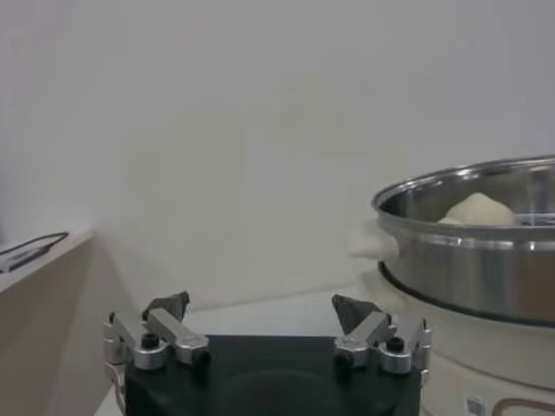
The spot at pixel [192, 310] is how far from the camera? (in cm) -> Approximately 71.7 centimetres
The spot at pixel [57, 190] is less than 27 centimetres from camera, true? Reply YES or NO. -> NO
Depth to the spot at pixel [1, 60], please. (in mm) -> Approximately 621 millimetres
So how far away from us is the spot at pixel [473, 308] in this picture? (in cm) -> Approximately 30.1 centimetres
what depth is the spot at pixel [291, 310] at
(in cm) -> Approximately 65.2 centimetres
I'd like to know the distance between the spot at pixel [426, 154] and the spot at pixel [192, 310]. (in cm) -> Approximately 51.9 centimetres
